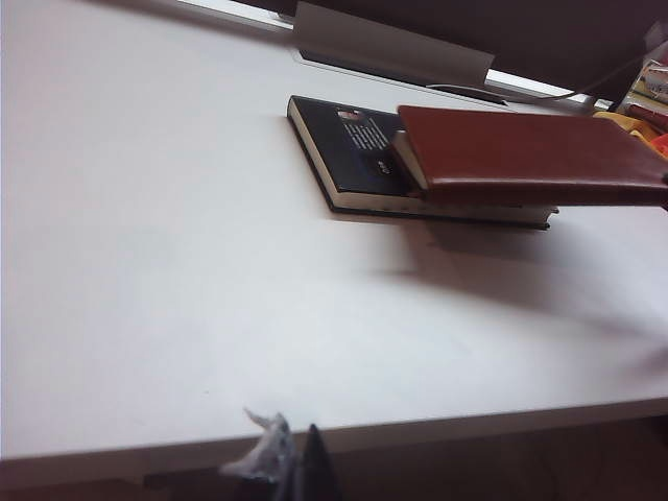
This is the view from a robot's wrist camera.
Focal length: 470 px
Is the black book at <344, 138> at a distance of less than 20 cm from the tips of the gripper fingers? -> Nope
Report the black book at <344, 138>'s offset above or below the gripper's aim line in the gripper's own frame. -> 4.2 cm down
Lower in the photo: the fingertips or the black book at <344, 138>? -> The fingertips
